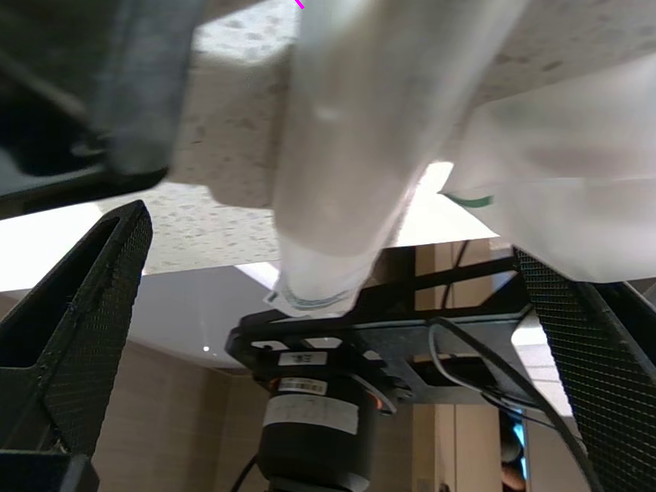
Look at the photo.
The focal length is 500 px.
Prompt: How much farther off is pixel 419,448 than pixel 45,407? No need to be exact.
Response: Approximately 99 cm

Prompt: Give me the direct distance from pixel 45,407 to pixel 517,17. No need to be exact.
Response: Approximately 10 cm

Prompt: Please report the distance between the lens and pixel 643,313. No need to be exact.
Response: Approximately 9 cm

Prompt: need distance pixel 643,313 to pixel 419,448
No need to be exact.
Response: Approximately 106 cm

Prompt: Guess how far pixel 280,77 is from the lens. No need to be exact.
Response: Approximately 11 cm

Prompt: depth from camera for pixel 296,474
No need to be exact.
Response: Approximately 35 cm

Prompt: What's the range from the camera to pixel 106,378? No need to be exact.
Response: Approximately 9 cm

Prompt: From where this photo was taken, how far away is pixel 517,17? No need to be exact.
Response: Approximately 9 cm

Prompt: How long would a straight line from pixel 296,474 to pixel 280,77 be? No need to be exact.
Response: Approximately 32 cm

